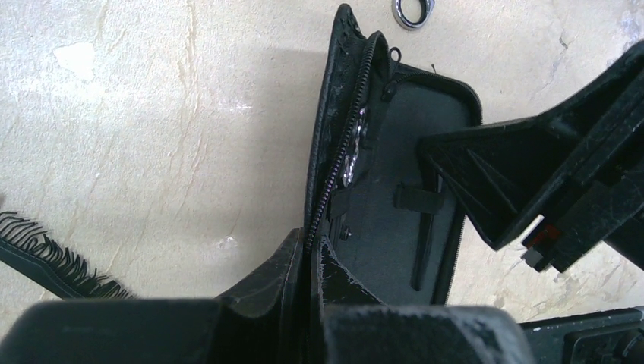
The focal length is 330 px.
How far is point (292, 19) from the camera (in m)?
0.190
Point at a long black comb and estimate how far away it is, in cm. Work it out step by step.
Location: (54, 262)
Edge pixels: (45, 288), (69, 250)
Apparent size = sqrt((69 - 45)**2 + (288 - 250)**2) = 45 px
True size ~ 2.2 cm
Depth = focal length * true size / apparent size = 330 * 2.2 / 45 = 16.1 cm
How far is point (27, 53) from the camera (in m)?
0.151
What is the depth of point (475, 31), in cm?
23.6
